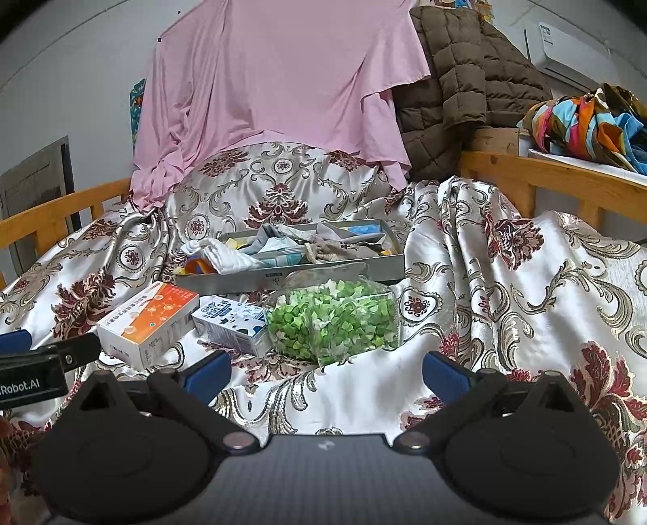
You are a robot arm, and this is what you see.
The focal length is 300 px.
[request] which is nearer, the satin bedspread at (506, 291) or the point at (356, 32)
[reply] The satin bedspread at (506, 291).
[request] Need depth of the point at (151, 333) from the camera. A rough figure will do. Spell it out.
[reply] Twenty-eight centimetres.
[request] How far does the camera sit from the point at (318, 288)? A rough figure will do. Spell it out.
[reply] Thirty-five centimetres.
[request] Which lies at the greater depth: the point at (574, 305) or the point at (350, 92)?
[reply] The point at (350, 92).
